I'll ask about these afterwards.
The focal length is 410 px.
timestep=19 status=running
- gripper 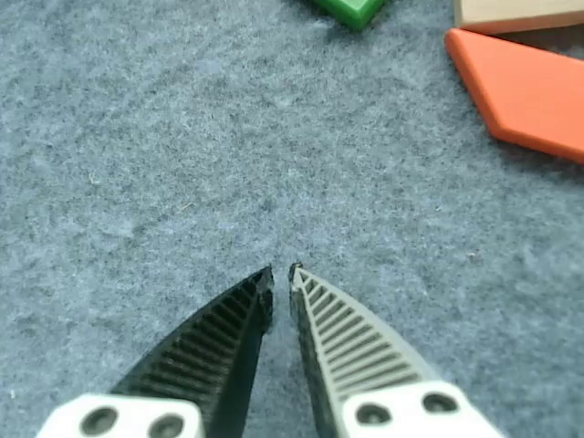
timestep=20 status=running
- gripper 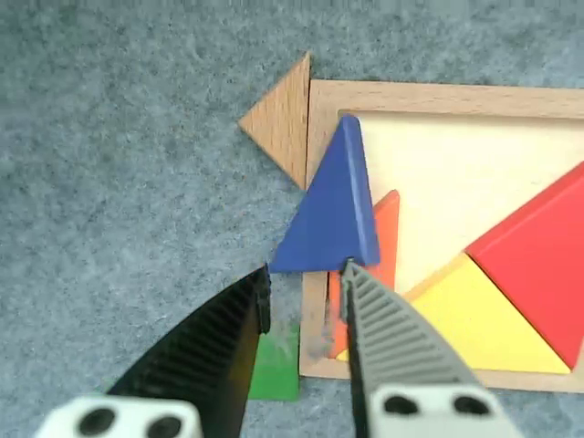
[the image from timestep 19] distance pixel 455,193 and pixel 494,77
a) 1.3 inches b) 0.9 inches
a
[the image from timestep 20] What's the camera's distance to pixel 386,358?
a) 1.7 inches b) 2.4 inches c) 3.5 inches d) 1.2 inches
c
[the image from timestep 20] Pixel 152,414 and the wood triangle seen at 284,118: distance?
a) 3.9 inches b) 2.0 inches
a
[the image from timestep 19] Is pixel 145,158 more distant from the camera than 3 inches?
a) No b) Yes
b
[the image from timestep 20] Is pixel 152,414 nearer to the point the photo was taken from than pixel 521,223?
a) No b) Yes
b
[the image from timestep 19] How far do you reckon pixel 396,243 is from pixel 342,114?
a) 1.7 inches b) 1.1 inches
a
